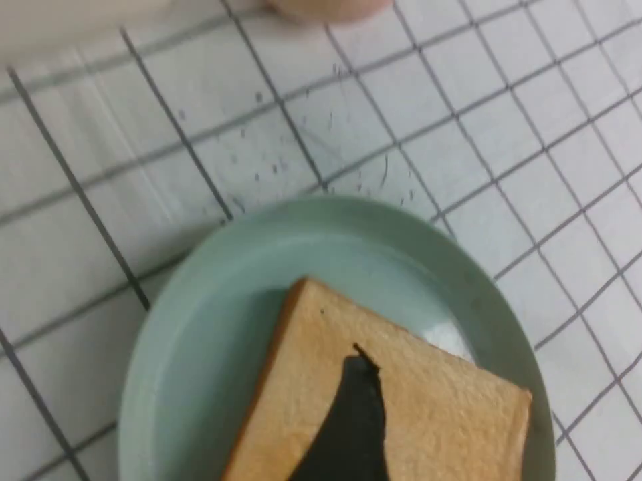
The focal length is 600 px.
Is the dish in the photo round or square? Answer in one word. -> Round
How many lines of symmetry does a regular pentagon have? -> Five lines
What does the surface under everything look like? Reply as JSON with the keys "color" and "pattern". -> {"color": "white", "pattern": "grid of dark lines"}
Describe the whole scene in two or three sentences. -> A pale green plate holds a golden-brown piece that looks like a slice of bread, with a blurry black shape in front of it. The plate sits on a white surface marked with a grid of dark lines. Part of a beige object and a pinkish rounded object show at the top edge.
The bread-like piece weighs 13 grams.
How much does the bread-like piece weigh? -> The bread-like piece weighs 13 grams.
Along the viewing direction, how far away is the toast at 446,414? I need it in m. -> 0.226
